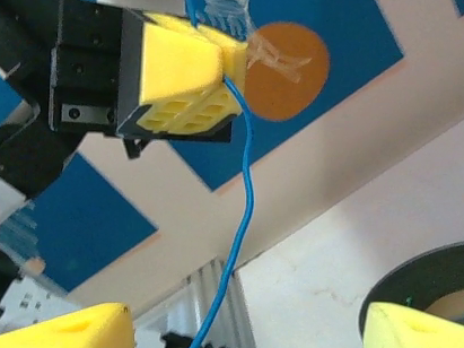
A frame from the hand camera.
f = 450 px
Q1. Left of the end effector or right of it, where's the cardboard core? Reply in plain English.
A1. Hmm, right.

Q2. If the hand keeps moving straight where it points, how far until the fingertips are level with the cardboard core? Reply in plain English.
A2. Around 21.2 centimeters forward.

